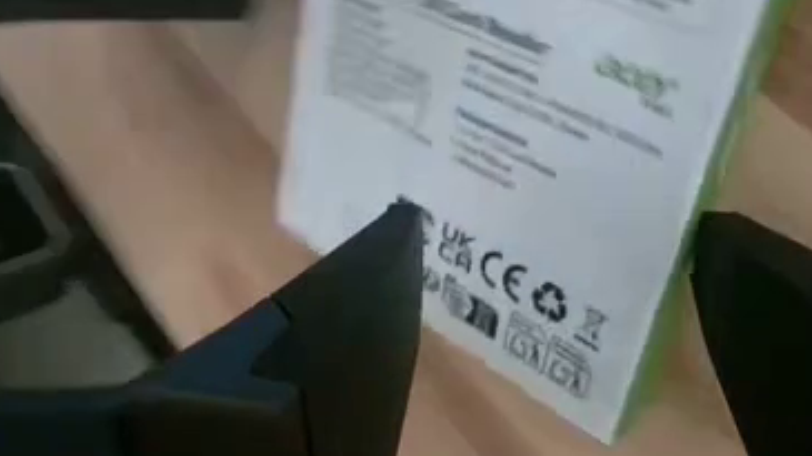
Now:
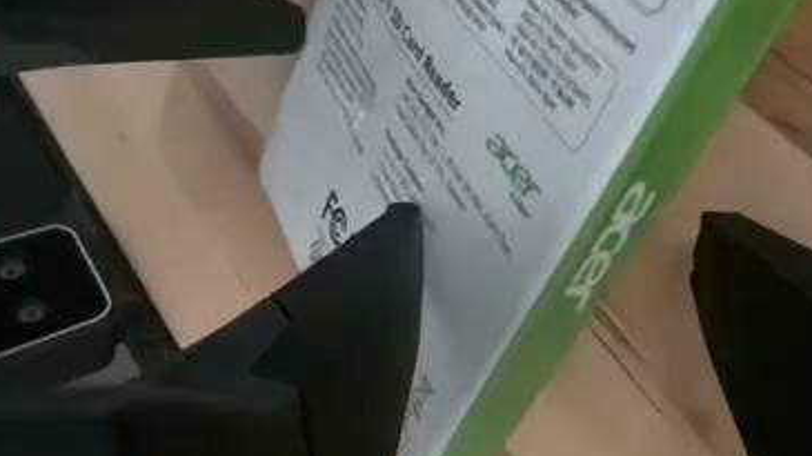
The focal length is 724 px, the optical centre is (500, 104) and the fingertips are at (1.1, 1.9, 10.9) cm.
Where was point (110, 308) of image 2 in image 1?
[60, 244]
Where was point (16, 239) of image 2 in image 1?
out of view
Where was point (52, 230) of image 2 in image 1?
[0, 169]
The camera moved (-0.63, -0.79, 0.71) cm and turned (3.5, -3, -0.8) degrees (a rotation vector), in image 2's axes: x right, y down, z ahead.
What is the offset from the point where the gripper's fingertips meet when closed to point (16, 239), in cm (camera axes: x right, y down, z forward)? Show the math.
Same point in image 1: out of view, so can't triangulate
Estimated depth ≈ 23.3 cm
Right of the camera ≈ -15.8 cm
Down from the camera ≈ 4.4 cm
From the fingertips = (right, down, depth) - fingertips = (-15.8, 4.4, 23.3) - (1.1, 1.9, 10.9) = (-16.9, 2.5, 12.4) cm
If I closed now, would that point be between the fingertips? no
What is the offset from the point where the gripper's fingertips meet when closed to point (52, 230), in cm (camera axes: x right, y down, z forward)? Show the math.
Same point in image 1: (0, 169)
Lens distortion: small
Without the rotation = (0, 169) rotated by (-3.5, 3, 0.8) degrees = (50, 204)
Shift in y = 204 - 230 = -26 px
Pixels from centre = 204 - 104 = 100 px
Depth = (focal length * move down - pixels from centre * move ahead) / shift = (724 * (-0.79) - 100 * 0.71) / (-26) = (-571.96 - 71) / (-26) = -642.96 / (-26) = 24.7 cm
Right of the camera ≈ -15.5 cm
Down from the camera ≈ 4.3 cm
From the fingertips = (right, down, depth) - fingertips = (-15.5, 4.3, 24.7) - (1.1, 1.9, 10.9) = (-16.6, 2.4, 13.8) cm
If I closed now, would that point be between the fingertips? no
